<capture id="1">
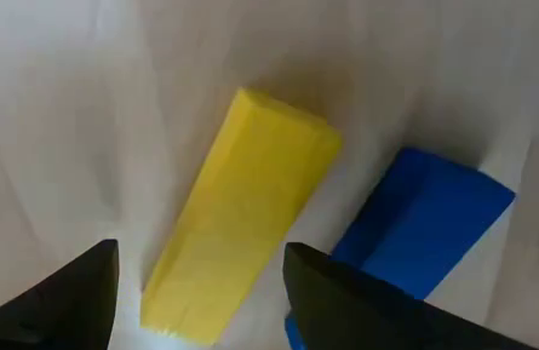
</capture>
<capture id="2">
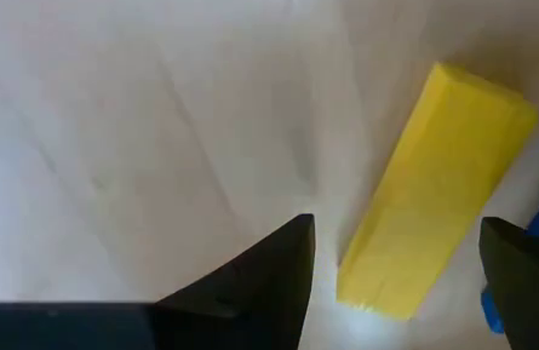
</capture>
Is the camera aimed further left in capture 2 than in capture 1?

yes

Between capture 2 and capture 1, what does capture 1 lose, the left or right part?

left

